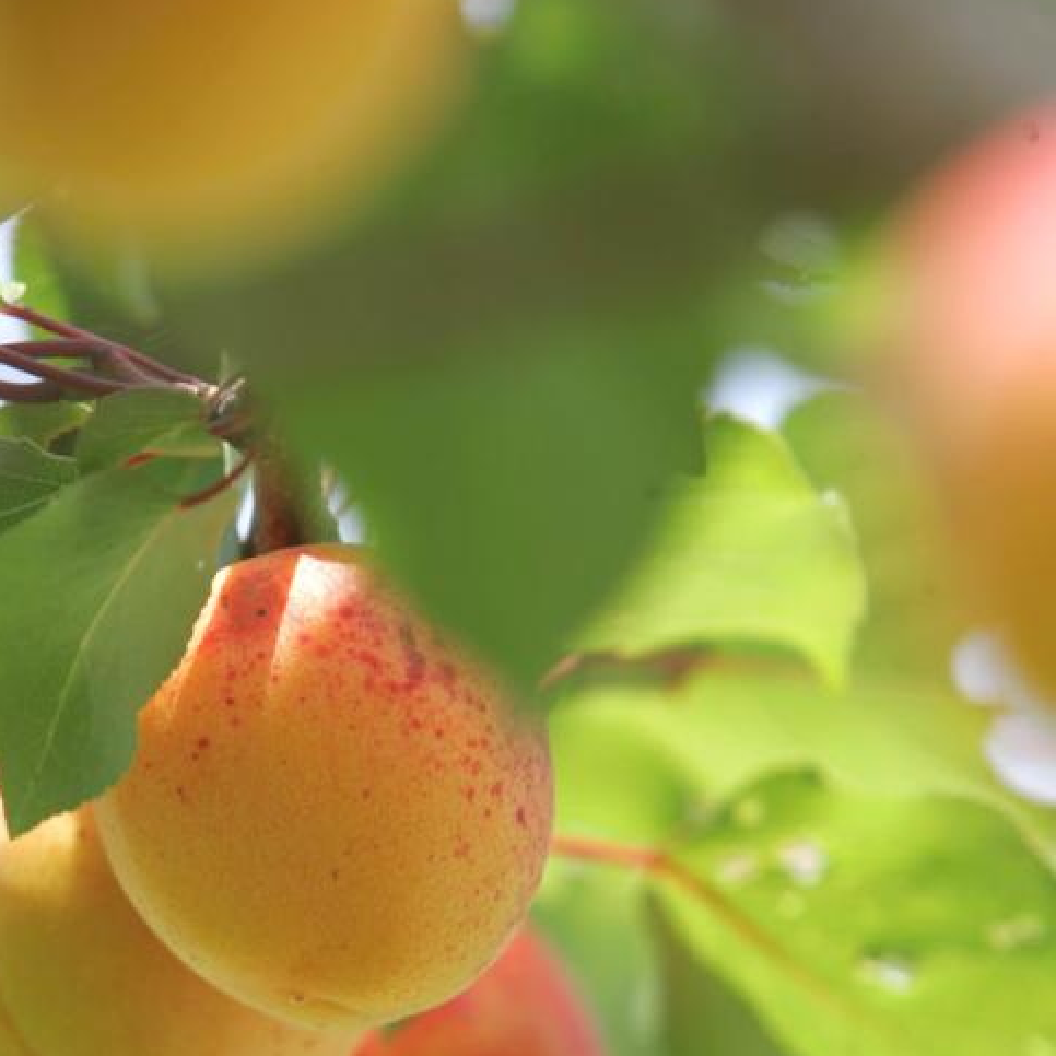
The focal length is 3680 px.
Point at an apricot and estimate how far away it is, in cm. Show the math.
Location: (329, 801)
Edges: (250, 560), (399, 1015)
Apparent size = sqrt((399 - 250)**2 + (1015 - 560)**2) = 479 px
Physical size ~ 4.4 cm
Distance from the camera = focal length * physical size / apparent size = 3680 * 4.4 / 479 = 33.8 cm
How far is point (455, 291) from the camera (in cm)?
21.1
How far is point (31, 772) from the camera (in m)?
0.334
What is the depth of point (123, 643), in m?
0.339
